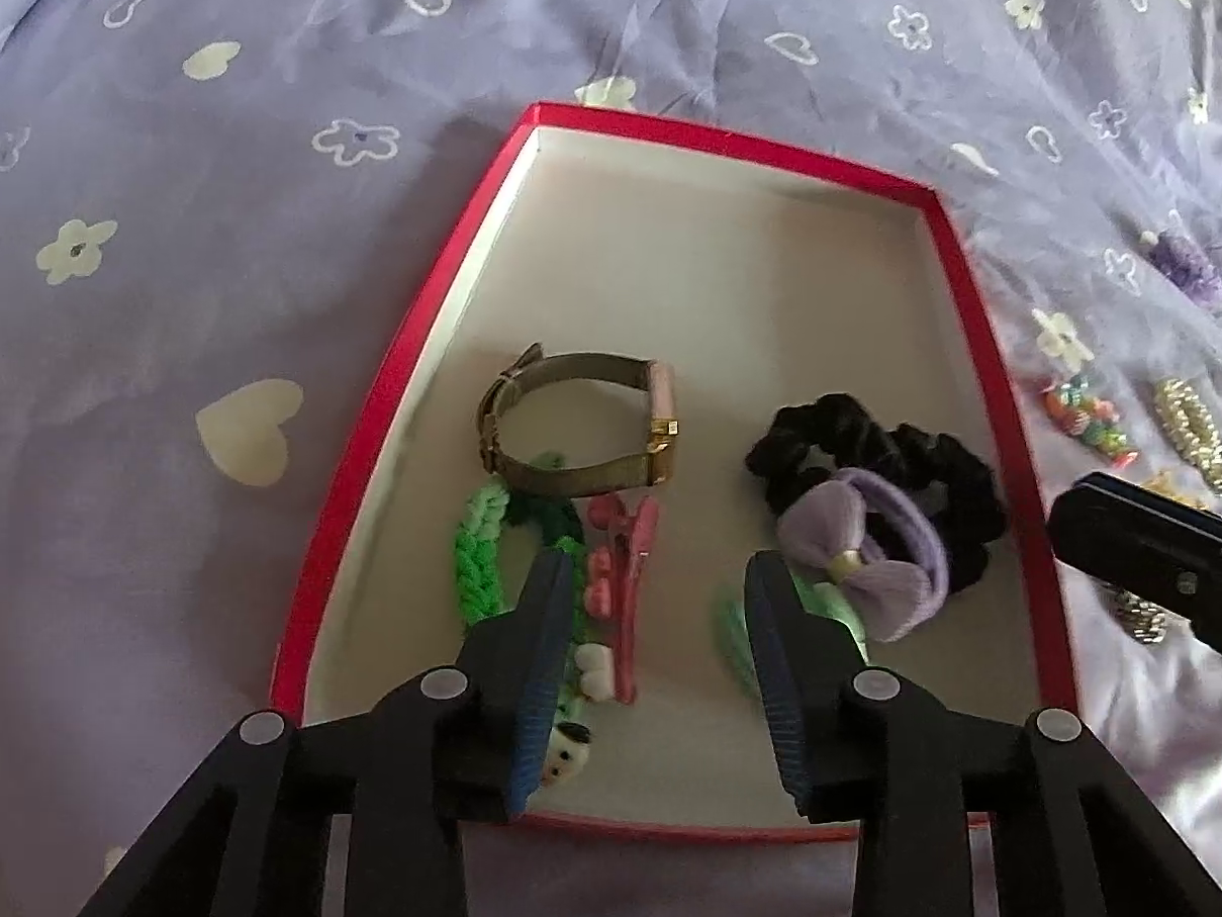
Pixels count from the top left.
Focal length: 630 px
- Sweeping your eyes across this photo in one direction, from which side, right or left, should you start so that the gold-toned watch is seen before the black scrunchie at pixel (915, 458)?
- left
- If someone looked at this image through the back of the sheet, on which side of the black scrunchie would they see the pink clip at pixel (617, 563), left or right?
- right
